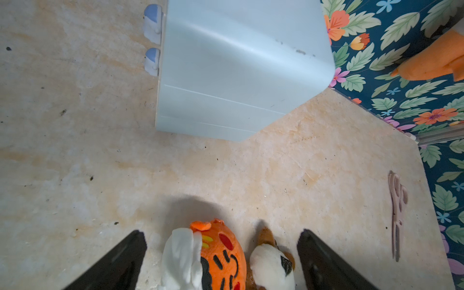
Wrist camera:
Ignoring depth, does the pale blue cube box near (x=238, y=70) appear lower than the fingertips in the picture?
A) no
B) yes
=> A
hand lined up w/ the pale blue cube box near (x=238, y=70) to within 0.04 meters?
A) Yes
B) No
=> B
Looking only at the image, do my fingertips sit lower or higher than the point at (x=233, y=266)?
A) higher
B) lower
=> A
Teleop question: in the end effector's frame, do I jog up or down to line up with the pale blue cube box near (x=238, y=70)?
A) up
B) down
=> A
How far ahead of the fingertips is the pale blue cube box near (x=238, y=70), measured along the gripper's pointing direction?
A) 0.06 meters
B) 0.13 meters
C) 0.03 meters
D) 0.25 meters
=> A
